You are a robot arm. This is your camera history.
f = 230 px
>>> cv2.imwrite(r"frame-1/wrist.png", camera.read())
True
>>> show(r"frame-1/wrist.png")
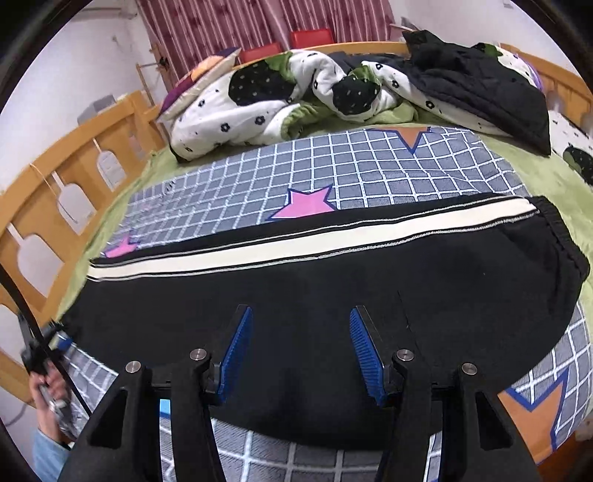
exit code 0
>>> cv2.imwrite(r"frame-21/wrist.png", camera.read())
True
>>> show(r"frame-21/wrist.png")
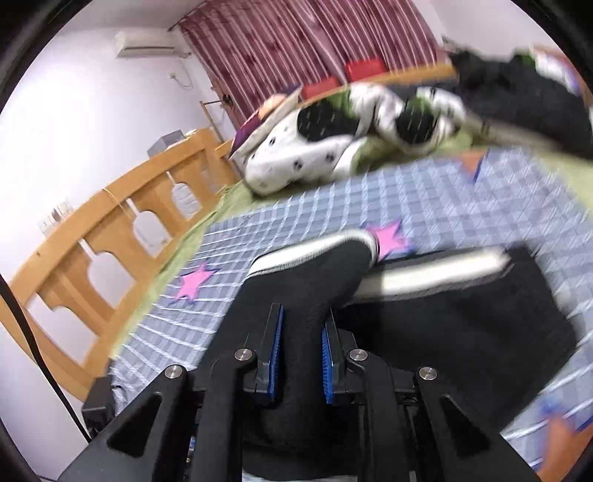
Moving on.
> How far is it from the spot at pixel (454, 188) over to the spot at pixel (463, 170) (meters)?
0.071 meters
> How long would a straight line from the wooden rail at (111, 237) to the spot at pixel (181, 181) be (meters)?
0.455 meters
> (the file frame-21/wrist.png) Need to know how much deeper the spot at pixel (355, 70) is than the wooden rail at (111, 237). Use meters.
0.967 meters
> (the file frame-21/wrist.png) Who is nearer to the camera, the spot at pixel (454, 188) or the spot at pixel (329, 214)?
the spot at pixel (454, 188)
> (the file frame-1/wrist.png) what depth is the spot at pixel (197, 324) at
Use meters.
0.254 meters
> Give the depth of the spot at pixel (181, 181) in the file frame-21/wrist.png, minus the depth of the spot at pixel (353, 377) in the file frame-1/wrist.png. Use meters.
0.739 meters
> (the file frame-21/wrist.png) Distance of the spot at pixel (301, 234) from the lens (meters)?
0.504 meters
